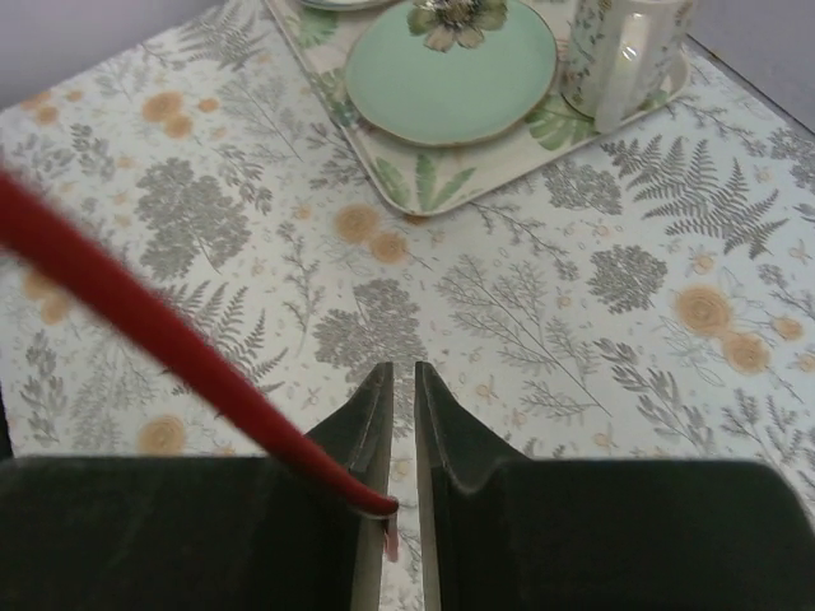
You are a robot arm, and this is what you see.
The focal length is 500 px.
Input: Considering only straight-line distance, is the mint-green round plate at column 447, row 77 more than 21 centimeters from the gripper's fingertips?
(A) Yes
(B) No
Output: A
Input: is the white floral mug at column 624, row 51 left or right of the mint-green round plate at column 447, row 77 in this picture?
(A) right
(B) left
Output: A
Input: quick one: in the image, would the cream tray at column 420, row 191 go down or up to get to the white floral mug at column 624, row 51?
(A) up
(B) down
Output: A
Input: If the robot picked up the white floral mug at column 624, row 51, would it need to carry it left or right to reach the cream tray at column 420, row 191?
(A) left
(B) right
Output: A
